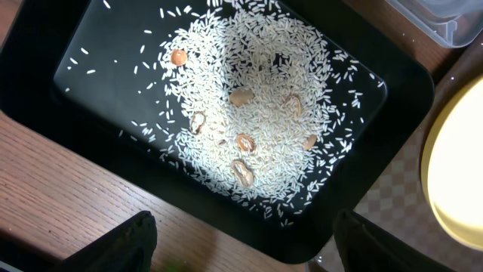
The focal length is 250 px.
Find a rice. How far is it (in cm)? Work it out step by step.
Location: (260, 117)
Edges: (163, 42), (336, 161)
Size in pixels = √((336 − 163)² + (161 − 42)²) = 210 px
Physical size ≈ 18.2 cm
Depth = focal length × physical size ÷ size in pixels = 250 × 18.2 ÷ 210 = 21.7 cm
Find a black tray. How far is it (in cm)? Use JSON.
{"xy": [53, 83], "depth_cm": 19.6}
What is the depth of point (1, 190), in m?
0.22
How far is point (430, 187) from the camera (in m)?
0.23
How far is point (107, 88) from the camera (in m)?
0.20
